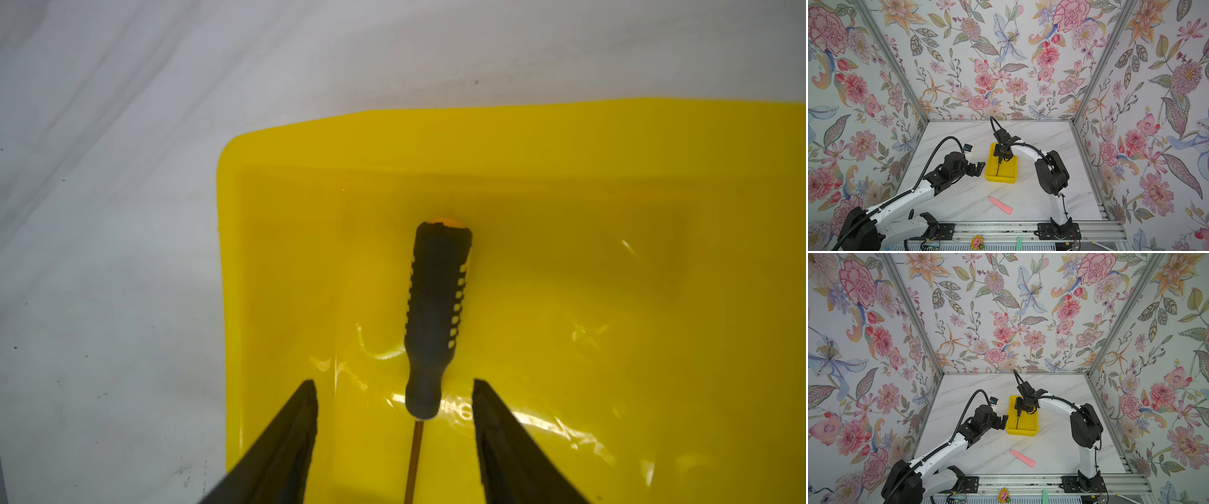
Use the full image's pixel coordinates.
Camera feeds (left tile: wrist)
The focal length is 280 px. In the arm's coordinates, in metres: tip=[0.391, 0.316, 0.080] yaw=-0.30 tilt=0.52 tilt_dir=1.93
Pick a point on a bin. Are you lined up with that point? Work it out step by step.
Bin: at (566, 130)
Where the gripper would land: (420, 367)
Gap right in the image ≈ 0.044 m
Gap up in the image ≈ 0.077 m
Image right, in the arm's axes = (cos(yaw), sin(yaw)) = (cos(-0.30), sin(-0.30)) = (0.955, -0.296)
Image up, in the arm's axes = (-sin(yaw), cos(yaw)) = (0.296, 0.955)
Move = gap right * image right + gap up * image up = 0.044 * (0.955, -0.296) + 0.077 * (0.296, 0.955) = (0.065, 0.061) m
Target = tip + move = (0.391, 0.316) + (0.065, 0.061) = (0.456, 0.377) m
Distance to move = sqrt(0.065^2 + 0.061^2) = 0.089 m
Lined up (within 0.02 m)? 0.089 >= 0.02, so no
